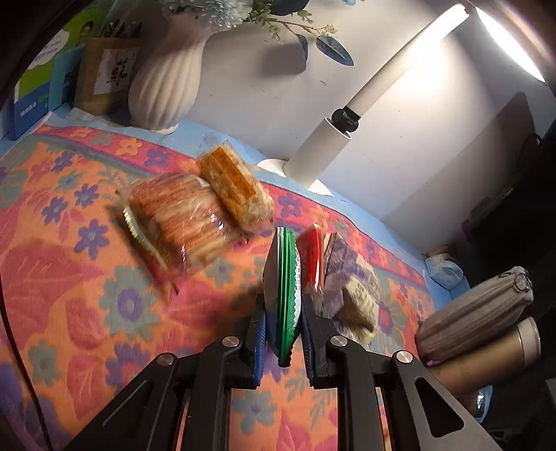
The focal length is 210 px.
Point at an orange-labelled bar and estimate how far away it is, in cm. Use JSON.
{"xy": [235, 189], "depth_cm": 15.6}
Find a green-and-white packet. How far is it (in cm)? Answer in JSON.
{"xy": [285, 295], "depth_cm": 9.8}
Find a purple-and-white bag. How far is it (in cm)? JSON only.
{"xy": [351, 288], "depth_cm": 16.1}
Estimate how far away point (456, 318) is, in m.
0.205
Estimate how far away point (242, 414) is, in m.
0.108
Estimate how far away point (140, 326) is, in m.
0.107
